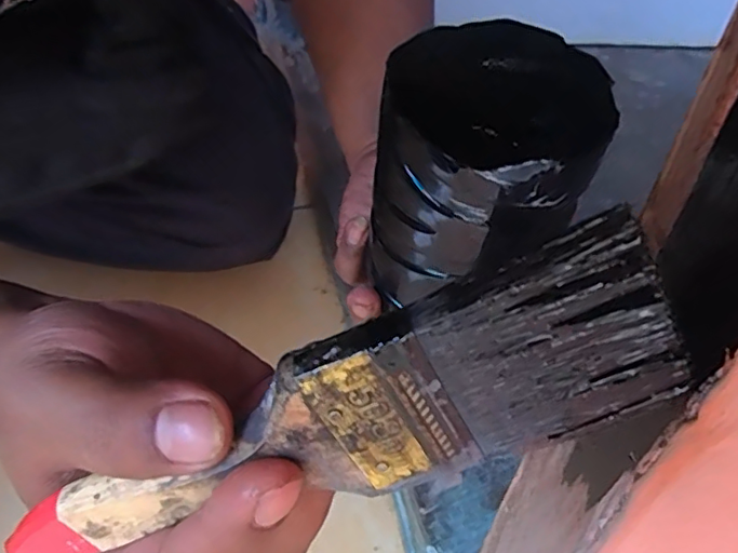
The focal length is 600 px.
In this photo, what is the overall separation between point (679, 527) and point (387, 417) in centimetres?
7.0

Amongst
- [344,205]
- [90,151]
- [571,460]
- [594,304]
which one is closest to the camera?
[594,304]

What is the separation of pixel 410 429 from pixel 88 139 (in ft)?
0.71

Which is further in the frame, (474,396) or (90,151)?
(90,151)

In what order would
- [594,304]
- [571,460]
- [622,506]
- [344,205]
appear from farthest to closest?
[344,205] > [571,460] > [622,506] > [594,304]

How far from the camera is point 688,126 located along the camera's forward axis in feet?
0.40

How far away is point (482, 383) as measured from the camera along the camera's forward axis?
12.1 centimetres

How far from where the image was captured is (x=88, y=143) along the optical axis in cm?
27.1

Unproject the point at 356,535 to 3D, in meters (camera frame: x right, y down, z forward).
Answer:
(-0.008, 0.161, 0.363)

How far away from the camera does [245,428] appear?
0.14 m

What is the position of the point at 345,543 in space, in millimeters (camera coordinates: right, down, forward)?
(-15, 164, 358)

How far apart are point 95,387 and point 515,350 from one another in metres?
0.10

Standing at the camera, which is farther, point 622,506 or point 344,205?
point 344,205

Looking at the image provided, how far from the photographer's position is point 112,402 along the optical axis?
0.447 feet

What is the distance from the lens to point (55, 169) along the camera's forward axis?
0.27 meters

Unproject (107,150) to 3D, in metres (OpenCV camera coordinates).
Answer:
(-0.118, -0.056, 0.277)

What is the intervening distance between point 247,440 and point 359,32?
28.0cm

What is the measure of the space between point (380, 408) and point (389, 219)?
0.14 m

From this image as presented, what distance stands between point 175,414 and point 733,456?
0.12m

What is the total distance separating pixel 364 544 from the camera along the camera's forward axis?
1.177 ft

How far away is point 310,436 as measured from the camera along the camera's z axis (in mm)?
131

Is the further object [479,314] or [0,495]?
[0,495]

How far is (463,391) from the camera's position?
12.2 centimetres
